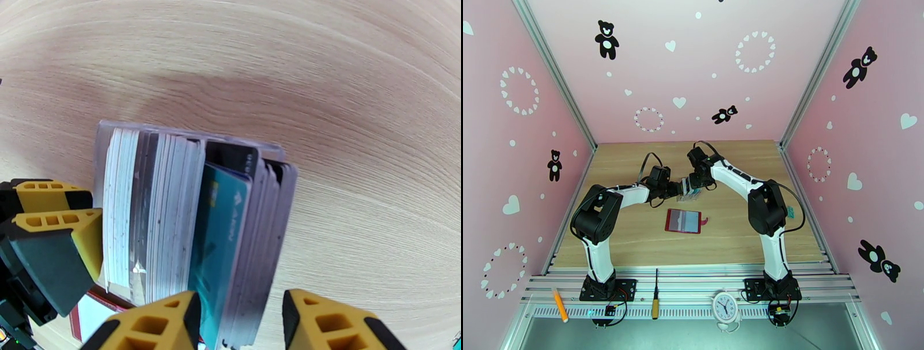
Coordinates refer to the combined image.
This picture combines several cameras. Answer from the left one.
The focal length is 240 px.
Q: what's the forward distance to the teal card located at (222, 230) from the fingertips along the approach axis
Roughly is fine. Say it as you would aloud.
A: Fifteen millimetres
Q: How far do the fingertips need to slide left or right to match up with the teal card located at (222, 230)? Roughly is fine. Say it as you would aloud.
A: Eight millimetres to the left
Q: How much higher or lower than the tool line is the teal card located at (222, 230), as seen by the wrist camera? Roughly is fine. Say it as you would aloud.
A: Twenty-six millimetres up
